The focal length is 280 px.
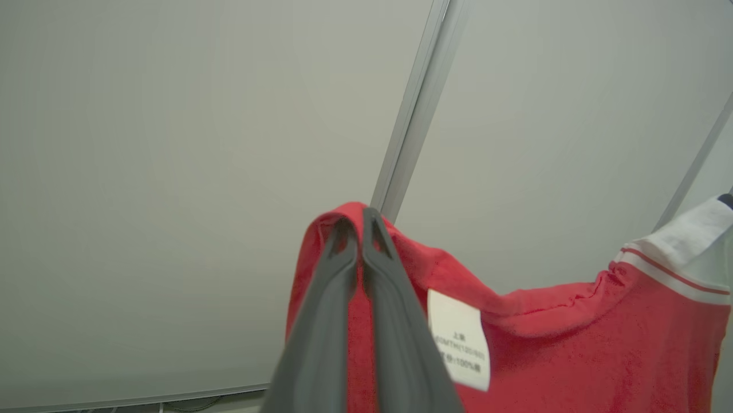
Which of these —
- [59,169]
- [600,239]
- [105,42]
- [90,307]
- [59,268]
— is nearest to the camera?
[105,42]

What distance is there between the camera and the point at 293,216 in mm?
513

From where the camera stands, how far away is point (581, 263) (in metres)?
0.86

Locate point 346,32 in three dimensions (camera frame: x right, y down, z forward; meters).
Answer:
(-0.030, -0.255, 0.427)

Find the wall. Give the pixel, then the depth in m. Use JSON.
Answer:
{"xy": [144, 172], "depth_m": 0.401}

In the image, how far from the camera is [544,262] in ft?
2.69

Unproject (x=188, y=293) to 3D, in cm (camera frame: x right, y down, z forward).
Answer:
(-31.9, 17.1, 49.5)

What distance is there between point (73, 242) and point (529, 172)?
2.897ft

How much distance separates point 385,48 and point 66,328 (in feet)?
2.33

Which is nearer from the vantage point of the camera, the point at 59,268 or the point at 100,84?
the point at 100,84

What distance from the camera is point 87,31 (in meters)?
0.32

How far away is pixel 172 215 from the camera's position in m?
0.44

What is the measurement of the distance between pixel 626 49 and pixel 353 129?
0.65 m

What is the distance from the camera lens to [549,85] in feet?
1.91

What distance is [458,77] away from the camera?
0.52m

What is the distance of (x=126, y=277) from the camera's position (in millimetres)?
446

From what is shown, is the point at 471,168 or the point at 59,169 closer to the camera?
the point at 59,169

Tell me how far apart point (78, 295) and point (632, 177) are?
132.5 cm
